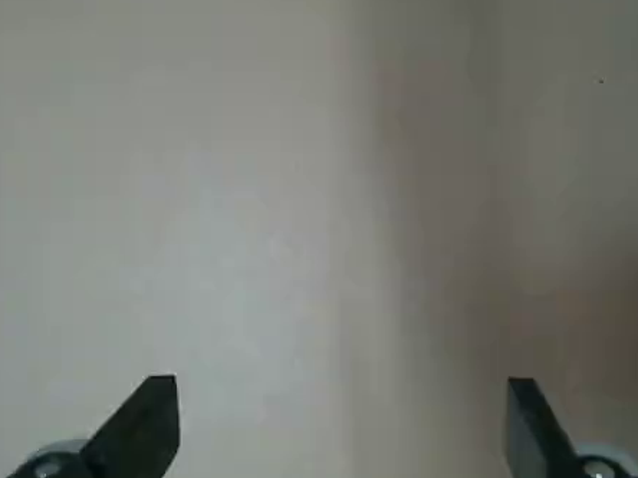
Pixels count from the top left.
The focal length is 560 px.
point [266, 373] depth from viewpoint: 568 mm
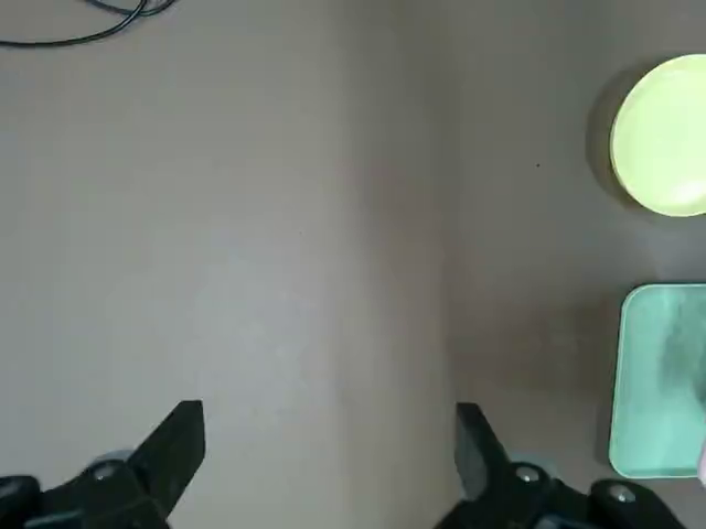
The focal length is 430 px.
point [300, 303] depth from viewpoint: 535 mm
